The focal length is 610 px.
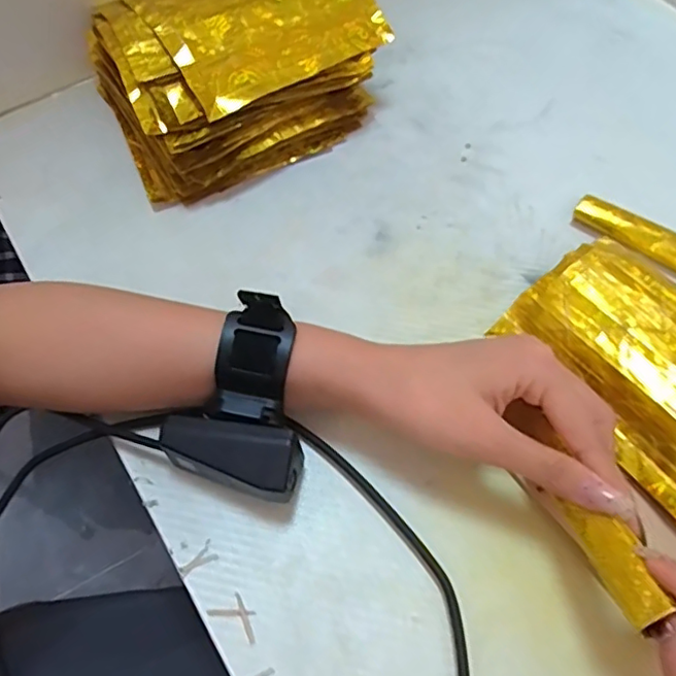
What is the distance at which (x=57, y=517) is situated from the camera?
3.418 ft

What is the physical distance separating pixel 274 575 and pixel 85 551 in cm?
83.2

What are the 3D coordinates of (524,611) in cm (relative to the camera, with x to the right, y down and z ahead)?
(8.8, 13.0, 30.5)

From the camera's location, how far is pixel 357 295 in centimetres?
38.8

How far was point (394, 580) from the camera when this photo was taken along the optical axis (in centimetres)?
30.9

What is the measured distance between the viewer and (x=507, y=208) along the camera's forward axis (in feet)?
1.38

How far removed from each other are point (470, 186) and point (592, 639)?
0.28 m

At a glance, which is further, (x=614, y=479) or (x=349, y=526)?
(x=349, y=526)

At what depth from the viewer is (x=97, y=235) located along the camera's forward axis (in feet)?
1.34

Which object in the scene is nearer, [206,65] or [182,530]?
[182,530]

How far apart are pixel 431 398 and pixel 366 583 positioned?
0.10 meters

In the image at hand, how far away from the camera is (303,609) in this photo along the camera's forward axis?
0.994ft

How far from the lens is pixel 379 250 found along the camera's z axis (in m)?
0.41

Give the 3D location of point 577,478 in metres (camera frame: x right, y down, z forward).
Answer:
(0.103, 0.060, 0.273)

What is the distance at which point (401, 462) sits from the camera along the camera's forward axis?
0.34m

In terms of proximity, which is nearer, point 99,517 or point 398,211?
point 398,211

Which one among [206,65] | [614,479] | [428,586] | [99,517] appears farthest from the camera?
[99,517]

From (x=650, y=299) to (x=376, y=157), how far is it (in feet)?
0.68

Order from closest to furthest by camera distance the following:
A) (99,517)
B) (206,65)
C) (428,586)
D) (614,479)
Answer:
(614,479) < (428,586) < (206,65) < (99,517)

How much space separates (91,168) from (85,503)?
785mm

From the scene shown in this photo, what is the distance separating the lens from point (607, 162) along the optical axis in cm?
44.0

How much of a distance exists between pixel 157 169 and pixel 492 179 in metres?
0.24

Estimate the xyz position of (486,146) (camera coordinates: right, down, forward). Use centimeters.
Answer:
(11.0, -14.2, 45.0)
